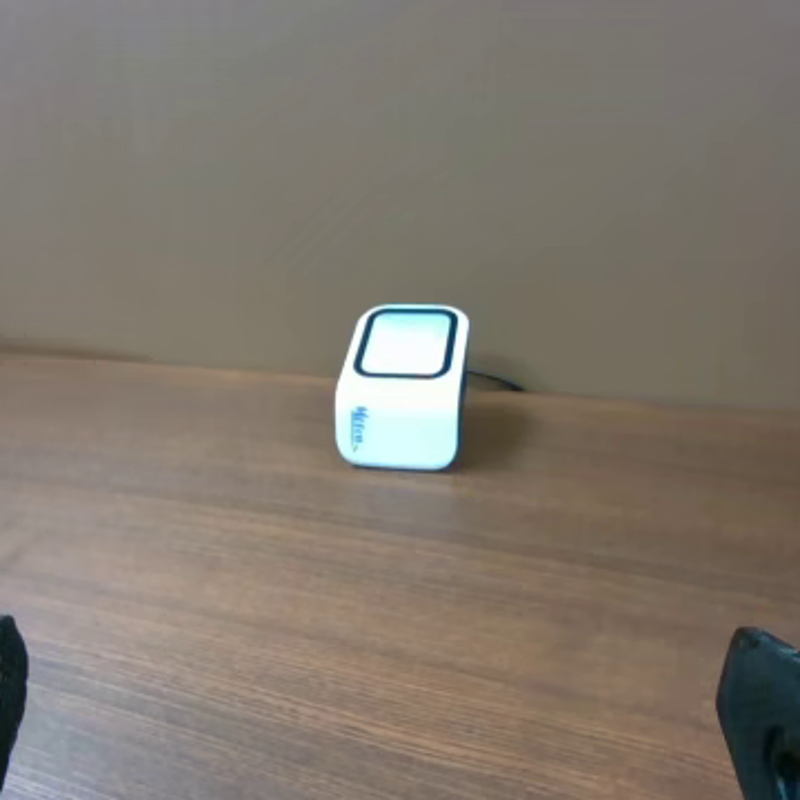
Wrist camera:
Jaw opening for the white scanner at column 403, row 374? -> around 90 millimetres
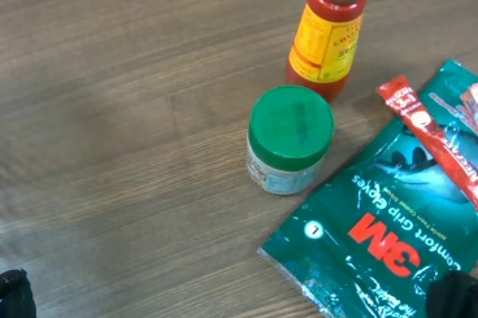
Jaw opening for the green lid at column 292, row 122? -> around 62 millimetres
